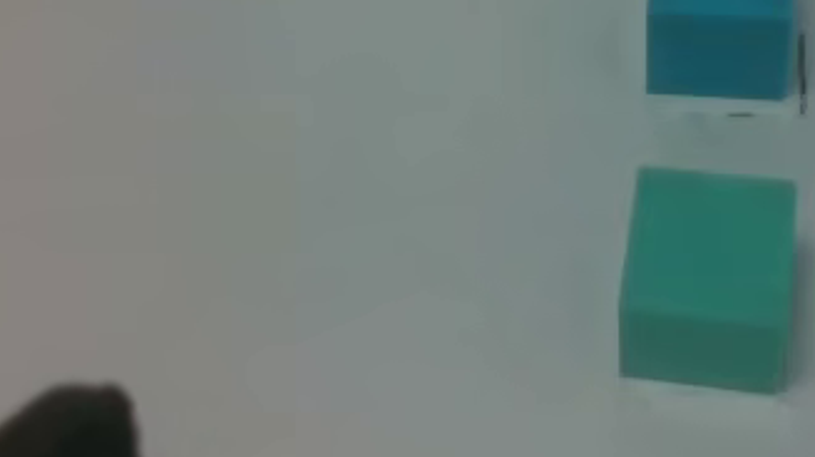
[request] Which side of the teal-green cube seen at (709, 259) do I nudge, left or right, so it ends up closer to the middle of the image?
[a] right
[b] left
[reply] [a]
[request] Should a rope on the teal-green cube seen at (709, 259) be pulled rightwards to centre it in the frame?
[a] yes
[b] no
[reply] [b]
